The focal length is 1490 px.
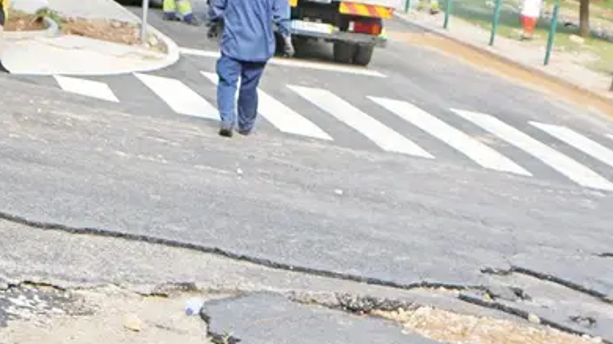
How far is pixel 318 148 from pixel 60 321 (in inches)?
250

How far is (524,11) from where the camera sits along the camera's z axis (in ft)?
83.2

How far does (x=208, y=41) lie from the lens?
1965 centimetres

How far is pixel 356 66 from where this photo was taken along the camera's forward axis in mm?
19922

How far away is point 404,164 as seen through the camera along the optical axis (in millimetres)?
13010

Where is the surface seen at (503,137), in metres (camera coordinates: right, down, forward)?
(2.06, -0.36, 15.66)

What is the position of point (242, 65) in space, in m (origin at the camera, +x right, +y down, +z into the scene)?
(-0.54, -0.91, 12.67)

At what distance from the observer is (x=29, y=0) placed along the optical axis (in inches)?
735

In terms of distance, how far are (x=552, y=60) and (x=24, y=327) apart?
17.9 meters

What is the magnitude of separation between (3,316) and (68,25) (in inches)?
468

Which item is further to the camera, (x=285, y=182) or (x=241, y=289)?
(x=285, y=182)

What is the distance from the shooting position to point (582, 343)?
8.09 metres

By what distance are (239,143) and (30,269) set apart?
16.7ft

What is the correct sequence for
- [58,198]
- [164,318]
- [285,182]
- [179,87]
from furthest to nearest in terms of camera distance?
[179,87] > [285,182] > [58,198] > [164,318]

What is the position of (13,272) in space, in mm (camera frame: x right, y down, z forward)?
(-1454, 499, 7395)

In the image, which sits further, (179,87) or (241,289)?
(179,87)

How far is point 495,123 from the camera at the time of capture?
16.6m

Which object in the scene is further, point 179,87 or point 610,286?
point 179,87

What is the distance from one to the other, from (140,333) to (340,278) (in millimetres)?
1893

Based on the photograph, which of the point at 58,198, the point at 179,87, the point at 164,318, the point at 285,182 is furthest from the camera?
the point at 179,87

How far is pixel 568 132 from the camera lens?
55.0 feet

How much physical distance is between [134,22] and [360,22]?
9.85ft

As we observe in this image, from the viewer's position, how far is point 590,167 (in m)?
14.7
